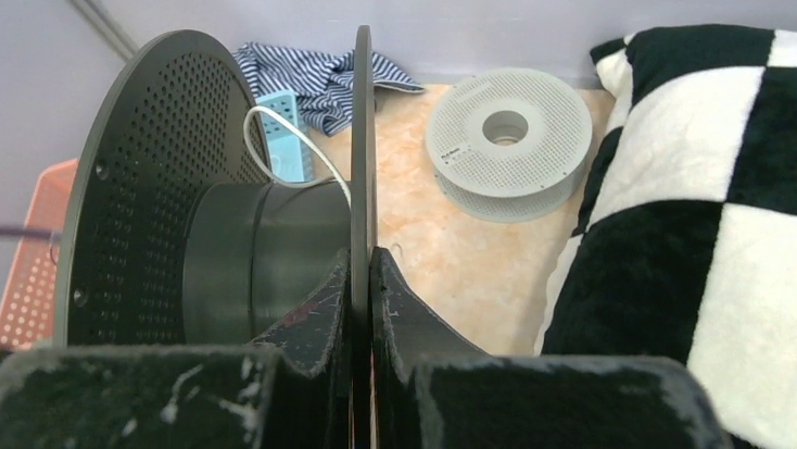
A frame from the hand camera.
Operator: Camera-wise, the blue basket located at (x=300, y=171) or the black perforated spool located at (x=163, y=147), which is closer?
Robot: the black perforated spool
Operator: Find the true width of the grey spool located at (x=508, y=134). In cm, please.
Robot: 19 cm
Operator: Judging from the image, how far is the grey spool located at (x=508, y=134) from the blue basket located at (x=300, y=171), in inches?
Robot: 12 in
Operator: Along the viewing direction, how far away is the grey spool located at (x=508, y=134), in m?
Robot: 0.60 m
